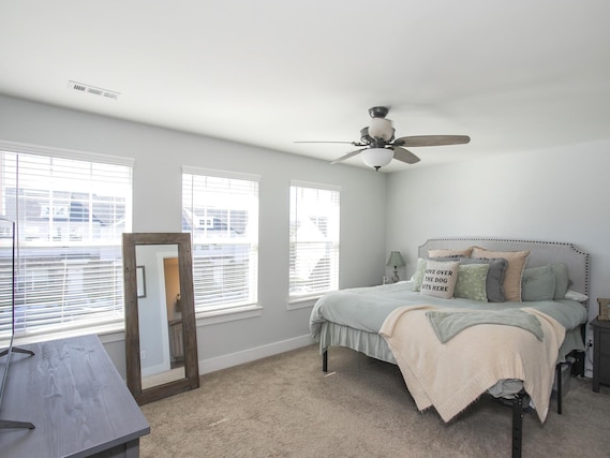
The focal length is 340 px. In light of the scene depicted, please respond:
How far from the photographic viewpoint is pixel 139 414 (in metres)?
1.25

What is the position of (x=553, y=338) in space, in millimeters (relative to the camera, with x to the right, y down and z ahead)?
(1821, 800, 2469)

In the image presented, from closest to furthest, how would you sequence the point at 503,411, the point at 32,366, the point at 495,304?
the point at 32,366 < the point at 503,411 < the point at 495,304

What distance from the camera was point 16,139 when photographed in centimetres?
267

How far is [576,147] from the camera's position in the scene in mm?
3588

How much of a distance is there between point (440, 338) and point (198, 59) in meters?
2.38

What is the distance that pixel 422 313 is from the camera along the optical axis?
8.89 feet

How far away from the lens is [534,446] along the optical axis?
2.30 m

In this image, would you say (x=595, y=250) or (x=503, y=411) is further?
(x=595, y=250)

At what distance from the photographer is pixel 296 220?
4396 millimetres

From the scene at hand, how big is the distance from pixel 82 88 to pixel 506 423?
3936 mm

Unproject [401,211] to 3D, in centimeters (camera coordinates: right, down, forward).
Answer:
(149, -26, 528)

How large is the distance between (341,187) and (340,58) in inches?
115

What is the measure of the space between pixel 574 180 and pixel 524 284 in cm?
127

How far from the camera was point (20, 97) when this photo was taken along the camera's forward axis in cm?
264

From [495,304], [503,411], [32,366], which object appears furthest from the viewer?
[495,304]

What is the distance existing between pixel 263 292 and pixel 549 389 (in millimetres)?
2806

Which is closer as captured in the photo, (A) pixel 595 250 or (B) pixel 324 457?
(B) pixel 324 457

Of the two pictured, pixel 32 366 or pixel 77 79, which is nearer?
pixel 32 366

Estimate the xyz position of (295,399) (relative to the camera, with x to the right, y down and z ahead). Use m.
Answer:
(-0.08, 1.48, 3.01)

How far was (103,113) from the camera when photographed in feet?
9.71

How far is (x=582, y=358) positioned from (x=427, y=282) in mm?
1740

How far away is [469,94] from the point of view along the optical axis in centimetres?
241
